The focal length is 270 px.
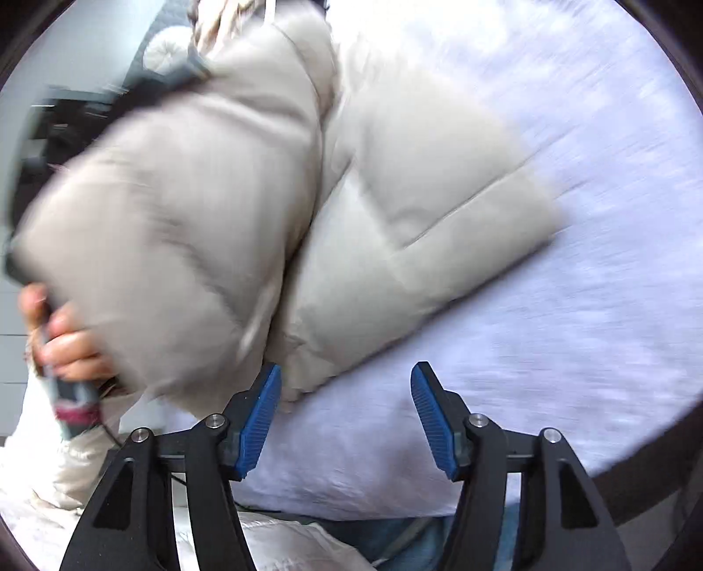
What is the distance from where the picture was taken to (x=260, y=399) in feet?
0.28

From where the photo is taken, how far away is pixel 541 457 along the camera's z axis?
50mm

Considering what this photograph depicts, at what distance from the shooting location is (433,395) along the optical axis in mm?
85

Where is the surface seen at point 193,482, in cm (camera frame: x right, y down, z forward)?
(-3.7, 4.5, 4.5)

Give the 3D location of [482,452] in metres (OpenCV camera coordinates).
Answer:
(0.036, 0.041, 0.056)

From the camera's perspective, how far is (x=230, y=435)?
0.07 metres

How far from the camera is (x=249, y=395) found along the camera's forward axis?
0.09m

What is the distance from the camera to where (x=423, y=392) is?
9.4 cm

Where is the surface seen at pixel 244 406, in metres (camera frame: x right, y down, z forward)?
(-0.034, 0.037, 0.080)

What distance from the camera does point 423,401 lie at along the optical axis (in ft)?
0.30

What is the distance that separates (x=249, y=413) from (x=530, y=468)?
0.09 metres

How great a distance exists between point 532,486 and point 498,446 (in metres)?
0.02

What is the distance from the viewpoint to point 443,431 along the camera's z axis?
7.0 centimetres

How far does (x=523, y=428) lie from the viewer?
9.9 cm
